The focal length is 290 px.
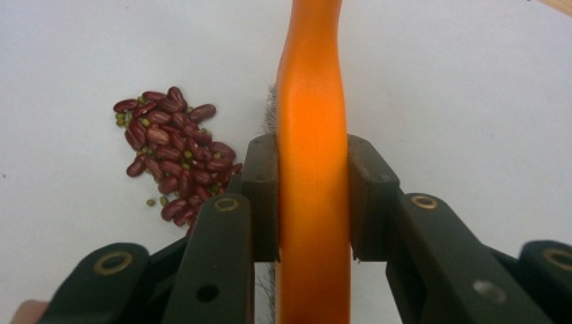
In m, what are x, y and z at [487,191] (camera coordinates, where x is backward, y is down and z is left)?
(-0.184, 0.019, -0.128)

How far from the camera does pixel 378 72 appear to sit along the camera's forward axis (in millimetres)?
196

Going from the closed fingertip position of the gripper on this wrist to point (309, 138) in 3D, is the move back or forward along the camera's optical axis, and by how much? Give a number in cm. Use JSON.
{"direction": "back", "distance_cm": 3.5}

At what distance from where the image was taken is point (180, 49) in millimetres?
189

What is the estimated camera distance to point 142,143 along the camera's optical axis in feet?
0.558

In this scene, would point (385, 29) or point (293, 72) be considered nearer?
point (293, 72)

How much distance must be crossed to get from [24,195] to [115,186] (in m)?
0.049

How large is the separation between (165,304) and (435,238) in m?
0.059

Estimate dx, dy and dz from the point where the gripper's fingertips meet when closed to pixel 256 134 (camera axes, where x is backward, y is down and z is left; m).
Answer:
(-0.069, -0.023, 0.026)

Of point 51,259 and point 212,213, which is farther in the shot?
point 51,259

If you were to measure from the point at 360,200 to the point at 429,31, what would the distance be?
18.3cm

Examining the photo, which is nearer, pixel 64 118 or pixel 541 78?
pixel 64 118

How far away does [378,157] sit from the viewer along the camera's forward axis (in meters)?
0.088

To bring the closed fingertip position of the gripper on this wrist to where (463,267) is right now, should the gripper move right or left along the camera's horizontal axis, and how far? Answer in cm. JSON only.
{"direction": "right", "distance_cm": 2.3}

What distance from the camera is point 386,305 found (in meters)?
0.165

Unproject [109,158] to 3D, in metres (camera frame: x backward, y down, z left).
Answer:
(-0.172, -0.002, 0.103)

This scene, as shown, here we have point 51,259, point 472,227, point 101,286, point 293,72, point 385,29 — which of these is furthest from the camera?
point 385,29

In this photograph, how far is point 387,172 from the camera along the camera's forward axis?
0.079 metres

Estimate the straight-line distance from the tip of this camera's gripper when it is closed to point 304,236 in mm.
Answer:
32

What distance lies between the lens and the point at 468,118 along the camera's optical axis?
0.636 ft

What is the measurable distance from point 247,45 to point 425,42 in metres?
0.124

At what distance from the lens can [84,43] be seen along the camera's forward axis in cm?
18.5

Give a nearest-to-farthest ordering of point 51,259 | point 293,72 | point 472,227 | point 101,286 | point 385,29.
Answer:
point 101,286 < point 293,72 < point 51,259 < point 472,227 < point 385,29

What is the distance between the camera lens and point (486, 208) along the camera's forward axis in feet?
0.596

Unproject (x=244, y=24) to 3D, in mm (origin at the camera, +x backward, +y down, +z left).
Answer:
(-197, -92, 27)

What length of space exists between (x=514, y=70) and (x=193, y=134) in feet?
0.731

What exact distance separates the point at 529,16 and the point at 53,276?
0.354m
